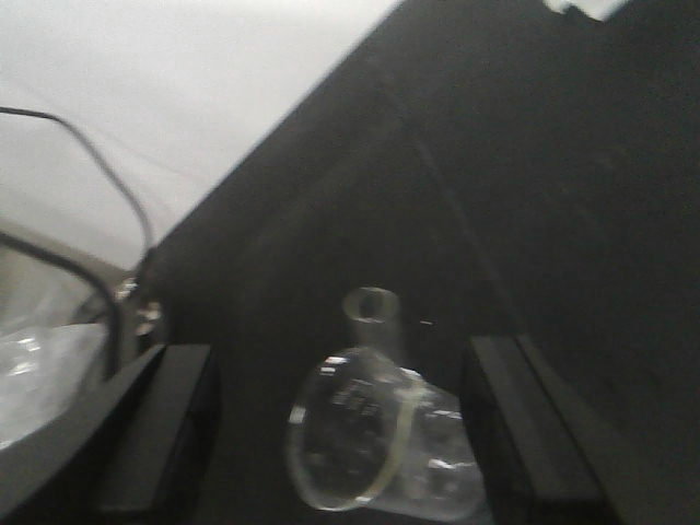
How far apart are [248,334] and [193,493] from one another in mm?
490

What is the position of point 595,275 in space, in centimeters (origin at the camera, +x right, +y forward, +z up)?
(15.3, 33.4, -2.2)

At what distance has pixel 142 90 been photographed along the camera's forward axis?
0.656m

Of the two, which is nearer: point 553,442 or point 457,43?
point 553,442

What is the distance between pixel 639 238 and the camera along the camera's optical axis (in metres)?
0.325

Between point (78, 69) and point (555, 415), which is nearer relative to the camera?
point (555, 415)

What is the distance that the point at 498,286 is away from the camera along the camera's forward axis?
1.240 ft

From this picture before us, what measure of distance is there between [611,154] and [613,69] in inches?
2.93

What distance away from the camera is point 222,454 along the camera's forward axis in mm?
512

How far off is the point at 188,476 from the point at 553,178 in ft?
1.161

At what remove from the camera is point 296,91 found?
692mm

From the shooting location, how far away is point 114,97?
65.6cm

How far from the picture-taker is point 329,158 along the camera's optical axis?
606 millimetres

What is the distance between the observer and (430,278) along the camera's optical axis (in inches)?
16.61

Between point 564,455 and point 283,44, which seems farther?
point 283,44

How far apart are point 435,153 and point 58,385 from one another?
453mm

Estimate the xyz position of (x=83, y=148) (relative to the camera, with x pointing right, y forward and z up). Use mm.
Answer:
(-330, 690, 115)

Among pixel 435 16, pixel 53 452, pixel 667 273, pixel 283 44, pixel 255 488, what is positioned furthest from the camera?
pixel 283 44

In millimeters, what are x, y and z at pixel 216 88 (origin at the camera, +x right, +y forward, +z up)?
(-158, 671, 186)

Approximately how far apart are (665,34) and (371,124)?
0.279 meters

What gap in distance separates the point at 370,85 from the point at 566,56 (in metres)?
0.241

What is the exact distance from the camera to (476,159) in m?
0.447

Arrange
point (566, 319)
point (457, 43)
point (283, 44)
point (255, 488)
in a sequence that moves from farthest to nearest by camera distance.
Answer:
point (283, 44)
point (457, 43)
point (255, 488)
point (566, 319)
